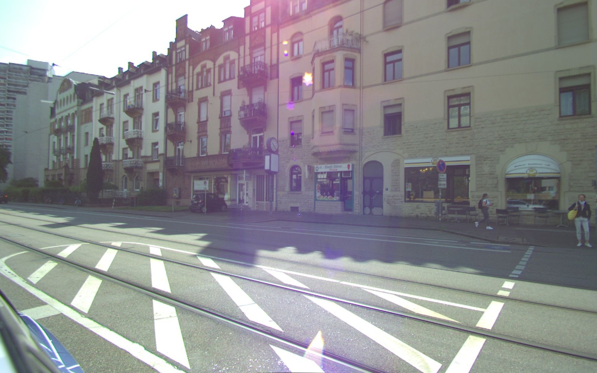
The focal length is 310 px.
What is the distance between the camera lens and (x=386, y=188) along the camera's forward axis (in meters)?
19.9

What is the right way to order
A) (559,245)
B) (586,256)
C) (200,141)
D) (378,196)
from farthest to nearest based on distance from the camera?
(200,141) → (378,196) → (559,245) → (586,256)

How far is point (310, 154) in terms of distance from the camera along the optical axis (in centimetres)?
2333

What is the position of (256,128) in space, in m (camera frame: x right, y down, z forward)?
(-3.26, -4.86, 27.14)

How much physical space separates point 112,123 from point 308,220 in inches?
1429

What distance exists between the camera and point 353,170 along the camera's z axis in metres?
21.2

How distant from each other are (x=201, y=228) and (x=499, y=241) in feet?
40.1

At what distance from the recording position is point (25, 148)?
71897mm

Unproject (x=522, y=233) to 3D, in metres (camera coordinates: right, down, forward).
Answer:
(9.45, 1.95, 12.82)

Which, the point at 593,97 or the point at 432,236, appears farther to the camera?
the point at 593,97

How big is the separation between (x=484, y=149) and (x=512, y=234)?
576cm

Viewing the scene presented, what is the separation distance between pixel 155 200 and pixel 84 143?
2519 centimetres

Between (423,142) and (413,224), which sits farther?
(423,142)

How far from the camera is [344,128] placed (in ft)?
69.2

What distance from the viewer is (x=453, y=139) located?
17709 mm

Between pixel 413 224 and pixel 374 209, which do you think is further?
pixel 374 209

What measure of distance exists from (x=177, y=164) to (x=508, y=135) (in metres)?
30.2

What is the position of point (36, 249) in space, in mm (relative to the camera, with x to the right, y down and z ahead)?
(-6776, 1627, 8170)

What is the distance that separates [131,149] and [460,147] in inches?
1456

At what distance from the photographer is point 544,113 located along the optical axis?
15.3m

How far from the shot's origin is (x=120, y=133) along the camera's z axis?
42.0m

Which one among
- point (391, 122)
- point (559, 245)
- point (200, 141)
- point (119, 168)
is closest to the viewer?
point (559, 245)

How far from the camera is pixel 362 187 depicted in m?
21.0
